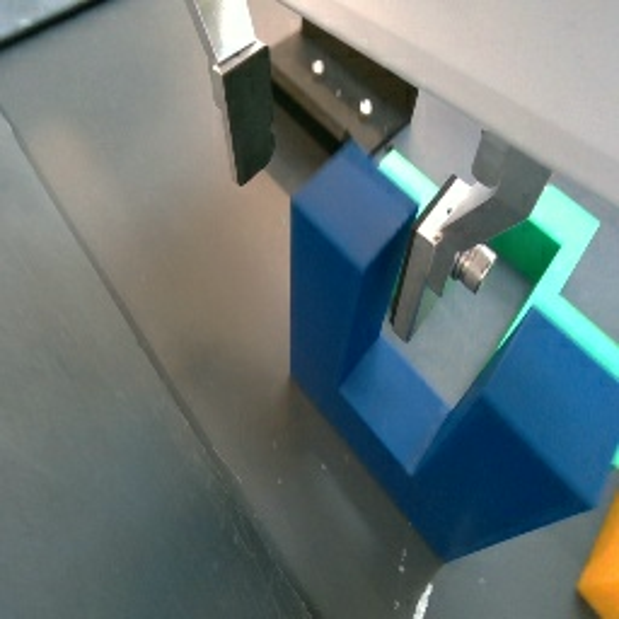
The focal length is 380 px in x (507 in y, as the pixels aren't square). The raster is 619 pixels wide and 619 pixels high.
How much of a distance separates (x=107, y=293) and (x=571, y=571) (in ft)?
0.835

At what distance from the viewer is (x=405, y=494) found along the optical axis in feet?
0.542

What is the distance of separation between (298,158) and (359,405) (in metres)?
0.160

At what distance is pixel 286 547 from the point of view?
0.172 m

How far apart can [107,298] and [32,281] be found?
0.116ft

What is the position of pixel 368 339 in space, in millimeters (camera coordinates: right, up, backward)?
(29, -10, -164)

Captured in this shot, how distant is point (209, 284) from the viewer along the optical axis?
0.227 m

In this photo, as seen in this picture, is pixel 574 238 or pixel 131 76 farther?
pixel 131 76

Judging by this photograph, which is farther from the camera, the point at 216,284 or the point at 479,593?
the point at 216,284

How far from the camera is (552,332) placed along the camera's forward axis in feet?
0.340

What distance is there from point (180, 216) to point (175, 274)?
0.036m

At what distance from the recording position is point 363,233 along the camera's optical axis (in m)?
0.116

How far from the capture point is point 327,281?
12.8 centimetres

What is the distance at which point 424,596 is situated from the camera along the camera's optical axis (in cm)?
16.5

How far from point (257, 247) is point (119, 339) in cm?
9.0

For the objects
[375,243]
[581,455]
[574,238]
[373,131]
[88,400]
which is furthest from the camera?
[373,131]

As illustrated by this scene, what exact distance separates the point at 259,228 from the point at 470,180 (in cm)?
15.3

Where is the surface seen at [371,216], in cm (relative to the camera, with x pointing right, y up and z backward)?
(2.2, 2.2, -11.9)

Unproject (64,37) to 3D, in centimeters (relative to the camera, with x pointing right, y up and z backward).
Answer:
(-20.8, 17.8, -32.5)

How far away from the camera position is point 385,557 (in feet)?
0.562

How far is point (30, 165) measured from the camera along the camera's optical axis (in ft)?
0.804

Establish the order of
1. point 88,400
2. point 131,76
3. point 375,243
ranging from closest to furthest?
point 375,243 → point 88,400 → point 131,76
